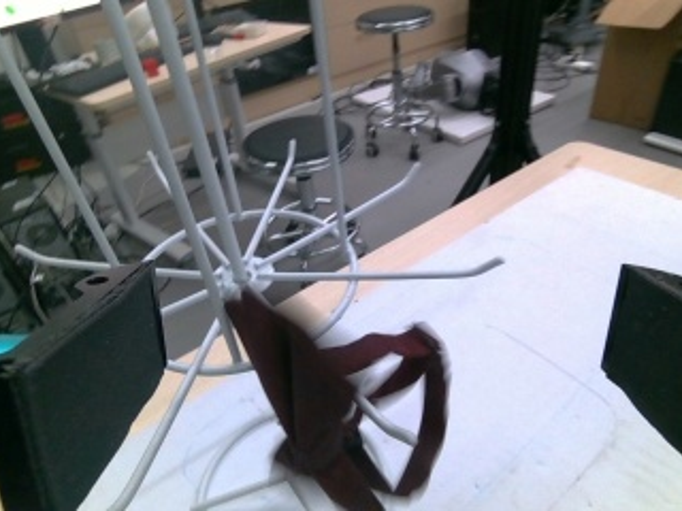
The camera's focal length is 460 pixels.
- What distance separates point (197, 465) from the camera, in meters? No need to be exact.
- 0.35 m
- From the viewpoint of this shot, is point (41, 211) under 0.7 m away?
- no
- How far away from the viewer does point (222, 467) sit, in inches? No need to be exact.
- 14 in
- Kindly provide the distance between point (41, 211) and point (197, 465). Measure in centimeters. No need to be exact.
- 138 cm
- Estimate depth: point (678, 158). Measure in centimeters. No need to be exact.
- 205 cm
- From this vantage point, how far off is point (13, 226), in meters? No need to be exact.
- 1.37 m
